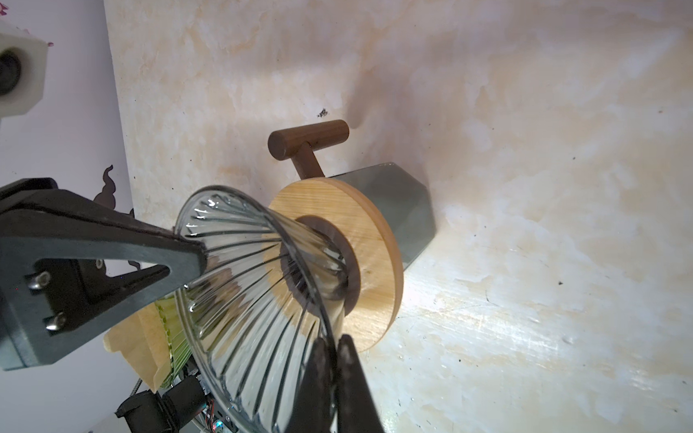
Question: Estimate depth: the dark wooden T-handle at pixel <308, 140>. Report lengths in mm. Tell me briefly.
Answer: 196 millimetres or so.

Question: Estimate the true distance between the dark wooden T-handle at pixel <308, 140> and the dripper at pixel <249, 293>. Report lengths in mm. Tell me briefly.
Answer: 105 millimetres

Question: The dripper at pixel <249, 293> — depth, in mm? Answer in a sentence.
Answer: The camera is 170 millimetres from the dripper at pixel <249, 293>.

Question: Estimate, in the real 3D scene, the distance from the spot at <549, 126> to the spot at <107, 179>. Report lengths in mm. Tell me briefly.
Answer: 793 millimetres or so.

